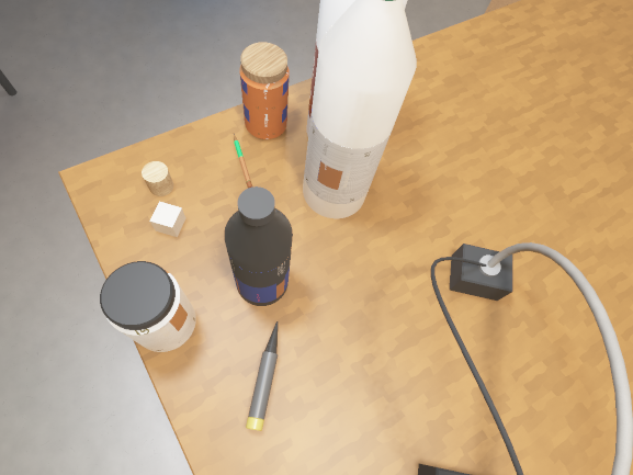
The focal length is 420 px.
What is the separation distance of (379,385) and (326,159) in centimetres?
26.4

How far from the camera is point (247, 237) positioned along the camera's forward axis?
0.366 meters

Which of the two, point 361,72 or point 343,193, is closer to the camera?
point 361,72

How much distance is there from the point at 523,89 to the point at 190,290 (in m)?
0.620

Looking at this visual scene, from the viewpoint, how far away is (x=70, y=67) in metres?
1.581

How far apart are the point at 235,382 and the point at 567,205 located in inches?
20.70

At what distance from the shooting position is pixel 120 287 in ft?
1.265

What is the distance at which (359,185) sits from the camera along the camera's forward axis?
1.641 ft

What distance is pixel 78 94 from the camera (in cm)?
153.4

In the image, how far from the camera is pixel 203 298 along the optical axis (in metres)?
0.507

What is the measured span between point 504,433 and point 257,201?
0.238 meters

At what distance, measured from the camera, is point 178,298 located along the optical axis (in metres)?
0.405

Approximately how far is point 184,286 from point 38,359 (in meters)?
0.918

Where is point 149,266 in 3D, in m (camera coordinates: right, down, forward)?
(-0.155, 0.027, 0.397)

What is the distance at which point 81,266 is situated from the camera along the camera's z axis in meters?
1.276

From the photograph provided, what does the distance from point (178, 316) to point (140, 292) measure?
4.6 centimetres

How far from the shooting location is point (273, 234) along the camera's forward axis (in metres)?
0.370

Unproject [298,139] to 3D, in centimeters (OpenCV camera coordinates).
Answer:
(-2.5, -14.2, 61.7)

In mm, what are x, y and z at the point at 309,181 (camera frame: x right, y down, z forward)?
(-8, -69, 525)

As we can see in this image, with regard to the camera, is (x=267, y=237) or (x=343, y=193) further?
(x=343, y=193)
